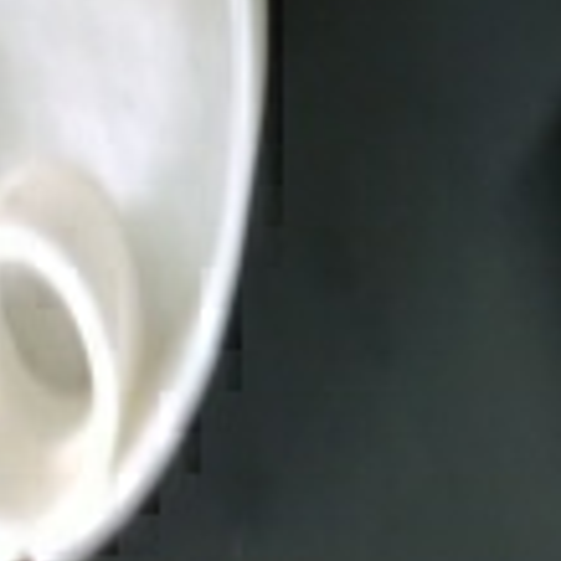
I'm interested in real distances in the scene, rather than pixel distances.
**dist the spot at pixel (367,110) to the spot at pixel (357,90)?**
My estimate is 0.3 centimetres.

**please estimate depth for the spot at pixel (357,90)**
Depth: 15.3 centimetres.

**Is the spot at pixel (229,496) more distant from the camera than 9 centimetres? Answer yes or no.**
yes

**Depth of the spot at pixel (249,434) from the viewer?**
The depth is 16.6 centimetres.

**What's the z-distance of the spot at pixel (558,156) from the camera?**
Close to 15.4 centimetres.

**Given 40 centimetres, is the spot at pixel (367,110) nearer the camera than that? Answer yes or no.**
yes

